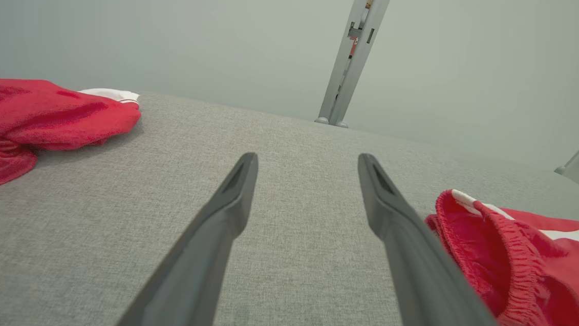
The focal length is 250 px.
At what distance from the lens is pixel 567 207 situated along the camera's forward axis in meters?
0.368

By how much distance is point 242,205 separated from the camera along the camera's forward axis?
8.4cm

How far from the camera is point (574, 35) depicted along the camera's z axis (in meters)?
0.578

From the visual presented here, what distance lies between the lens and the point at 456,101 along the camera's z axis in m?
0.691

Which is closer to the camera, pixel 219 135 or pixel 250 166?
pixel 250 166

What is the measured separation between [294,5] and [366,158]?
561 millimetres

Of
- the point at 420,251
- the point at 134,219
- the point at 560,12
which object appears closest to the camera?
the point at 420,251

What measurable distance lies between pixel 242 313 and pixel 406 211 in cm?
13.7

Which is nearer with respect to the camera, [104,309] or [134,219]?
[104,309]

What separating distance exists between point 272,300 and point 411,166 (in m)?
0.268

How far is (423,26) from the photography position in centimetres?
57.0

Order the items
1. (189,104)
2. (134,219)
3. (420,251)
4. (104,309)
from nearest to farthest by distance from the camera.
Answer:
(420,251), (104,309), (134,219), (189,104)

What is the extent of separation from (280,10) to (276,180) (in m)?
0.456

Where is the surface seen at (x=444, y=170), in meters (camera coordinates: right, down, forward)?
(0.232, 0.011, 0.363)

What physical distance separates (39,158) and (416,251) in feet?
1.009

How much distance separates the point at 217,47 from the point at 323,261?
1.833 ft

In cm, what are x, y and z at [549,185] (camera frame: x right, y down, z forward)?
(47.5, 4.3, 42.0)

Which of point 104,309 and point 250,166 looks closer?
point 250,166

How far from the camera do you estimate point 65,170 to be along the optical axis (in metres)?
0.221

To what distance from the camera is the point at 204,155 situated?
0.273 m

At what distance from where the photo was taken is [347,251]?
0.701 feet

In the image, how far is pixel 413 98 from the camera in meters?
0.685

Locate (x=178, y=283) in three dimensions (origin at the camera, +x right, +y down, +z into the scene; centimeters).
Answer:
(-2.6, 2.8, 6.0)
